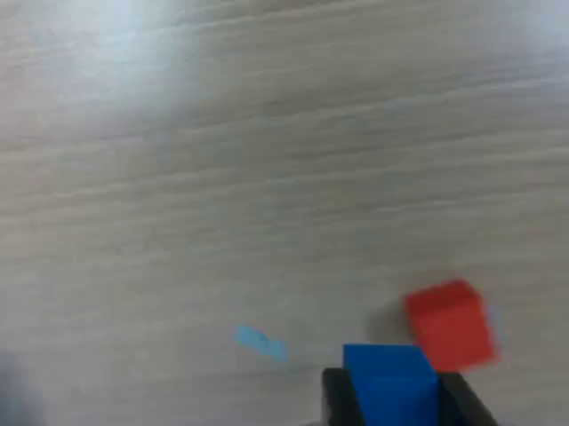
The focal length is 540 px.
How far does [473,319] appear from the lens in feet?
0.653

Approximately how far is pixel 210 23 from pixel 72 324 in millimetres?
133

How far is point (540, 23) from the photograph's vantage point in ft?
0.653

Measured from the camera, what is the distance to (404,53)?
20.2 cm

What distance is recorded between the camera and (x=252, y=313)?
0.225m

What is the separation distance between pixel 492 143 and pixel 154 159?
13.0 cm

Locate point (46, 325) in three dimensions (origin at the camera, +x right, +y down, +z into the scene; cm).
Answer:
(-9.8, 4.6, 22.7)

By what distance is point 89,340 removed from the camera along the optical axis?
0.228 meters

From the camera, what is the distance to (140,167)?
0.696 feet

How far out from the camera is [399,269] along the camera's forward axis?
0.723ft

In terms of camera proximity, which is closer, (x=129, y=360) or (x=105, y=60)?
(x=105, y=60)

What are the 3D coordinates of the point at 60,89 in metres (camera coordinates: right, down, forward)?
(-0.084, -0.047, 0.206)

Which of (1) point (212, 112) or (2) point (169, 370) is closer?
(1) point (212, 112)

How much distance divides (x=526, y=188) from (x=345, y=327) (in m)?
0.090

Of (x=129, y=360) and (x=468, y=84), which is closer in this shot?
(x=468, y=84)

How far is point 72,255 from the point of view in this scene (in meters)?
0.220

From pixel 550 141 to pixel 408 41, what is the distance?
6.7 cm

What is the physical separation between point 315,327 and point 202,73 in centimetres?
11.1

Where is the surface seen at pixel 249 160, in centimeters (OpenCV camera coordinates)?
(-1.3, -2.1, 21.1)

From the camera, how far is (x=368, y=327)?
0.226 m

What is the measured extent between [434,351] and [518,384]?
0.057 meters
